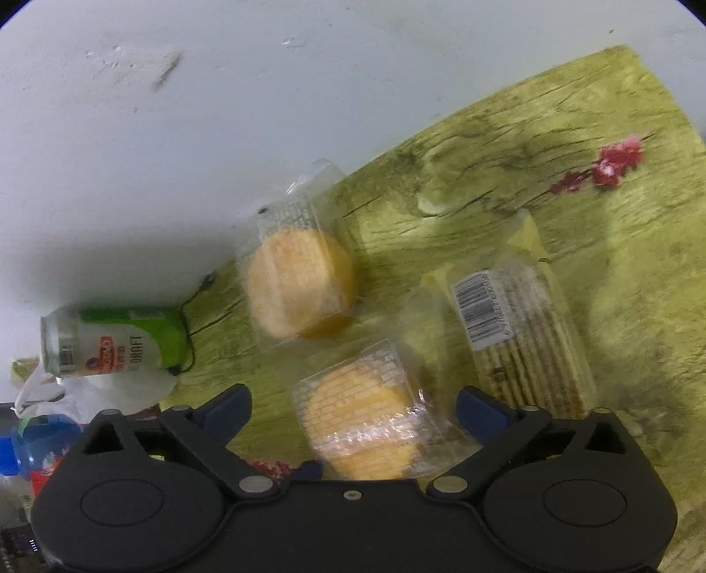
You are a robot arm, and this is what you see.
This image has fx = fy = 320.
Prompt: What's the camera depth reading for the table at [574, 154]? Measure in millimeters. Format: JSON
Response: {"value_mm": 139}

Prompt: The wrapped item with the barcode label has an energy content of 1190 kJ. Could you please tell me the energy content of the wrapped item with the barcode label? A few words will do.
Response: 1190 kJ

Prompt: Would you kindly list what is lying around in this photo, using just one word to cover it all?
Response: Groceries

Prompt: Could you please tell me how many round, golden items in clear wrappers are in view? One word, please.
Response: Two

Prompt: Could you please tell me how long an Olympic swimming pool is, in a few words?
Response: 50 metres long

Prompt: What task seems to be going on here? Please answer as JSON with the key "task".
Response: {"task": "picking up wrapped food items with a gripper"}

